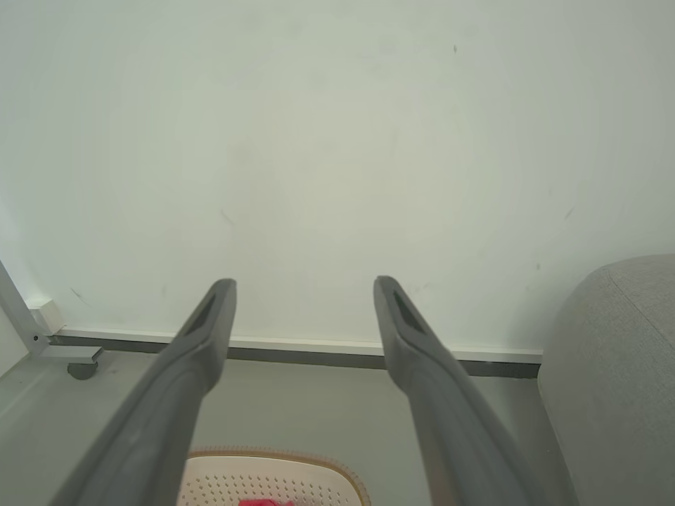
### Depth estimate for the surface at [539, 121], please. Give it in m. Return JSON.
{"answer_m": 0.491}

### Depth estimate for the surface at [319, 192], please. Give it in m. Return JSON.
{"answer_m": 0.582}

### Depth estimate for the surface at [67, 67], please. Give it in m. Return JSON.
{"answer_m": 0.534}

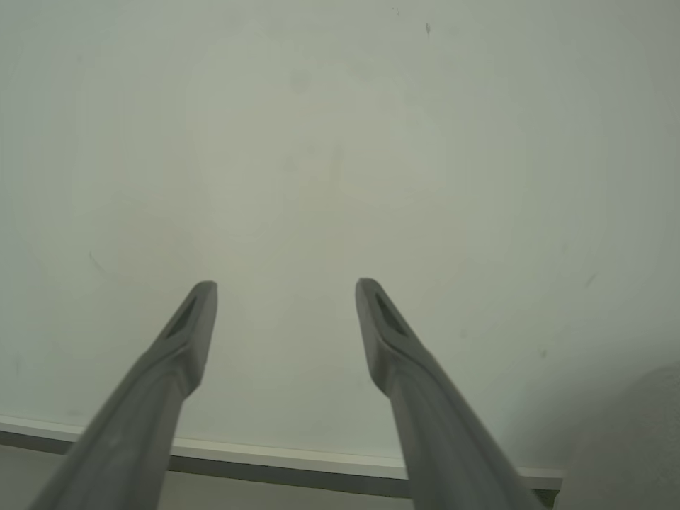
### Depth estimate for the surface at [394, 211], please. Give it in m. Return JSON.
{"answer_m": 0.353}

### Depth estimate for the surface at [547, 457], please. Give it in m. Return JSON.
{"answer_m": 0.458}

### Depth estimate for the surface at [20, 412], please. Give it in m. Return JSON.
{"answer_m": 0.497}

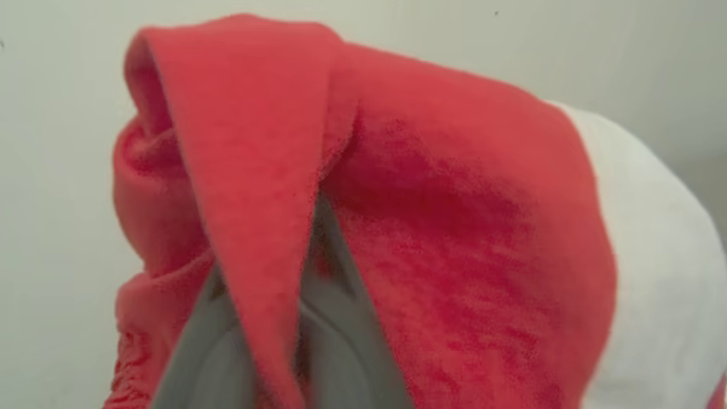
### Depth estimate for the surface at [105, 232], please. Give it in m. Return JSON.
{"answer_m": 0.594}

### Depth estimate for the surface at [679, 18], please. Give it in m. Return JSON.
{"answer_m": 0.819}

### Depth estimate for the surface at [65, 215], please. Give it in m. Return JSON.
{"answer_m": 0.571}

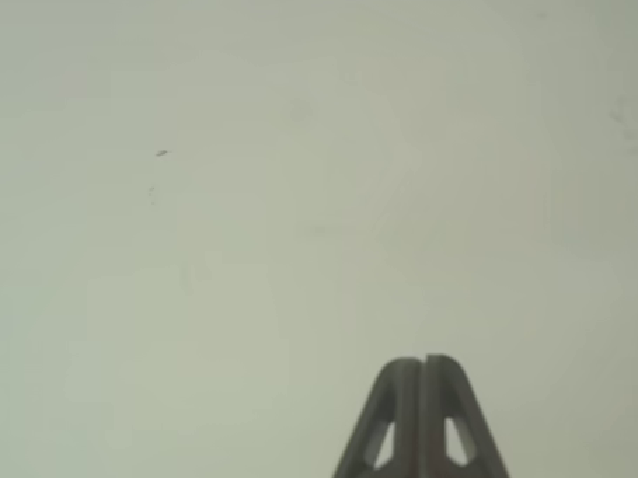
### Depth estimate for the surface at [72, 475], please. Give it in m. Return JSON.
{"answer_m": 0.651}

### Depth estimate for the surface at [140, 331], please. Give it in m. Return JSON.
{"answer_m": 0.607}

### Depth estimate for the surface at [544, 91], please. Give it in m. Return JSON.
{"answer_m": 0.549}

